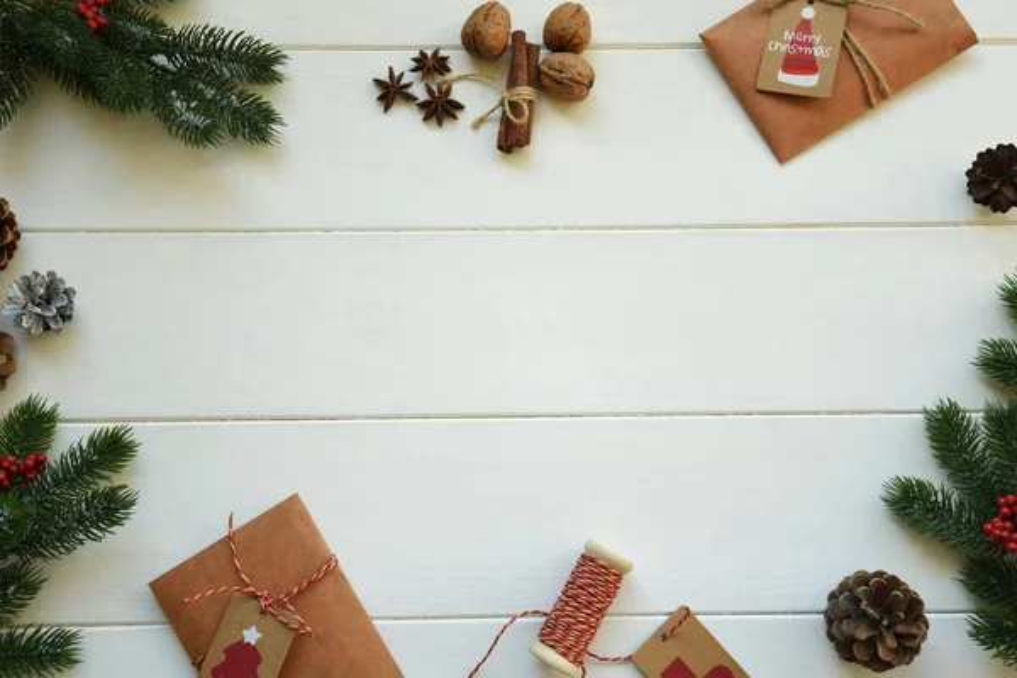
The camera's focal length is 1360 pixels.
From one end to the other, the cinnamon stick seen at 516,80 is roughly 8 centimetres.
The depth of the cinnamon stick seen at 516,80 is 93 centimetres.
Edge to edge, the pine cone seen at 877,621 spans 7 centimetres.
